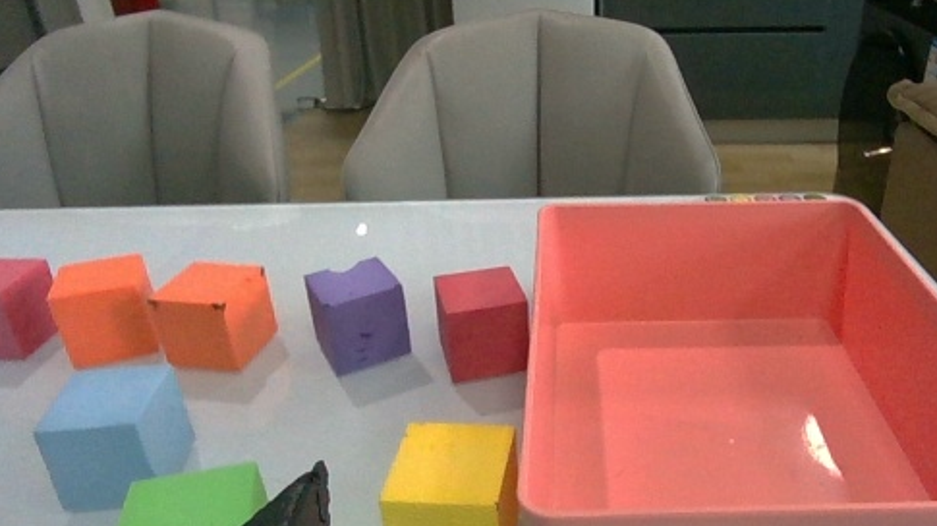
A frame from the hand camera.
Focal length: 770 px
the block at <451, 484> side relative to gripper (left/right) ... left
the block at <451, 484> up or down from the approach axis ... down
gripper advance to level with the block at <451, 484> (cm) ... 21
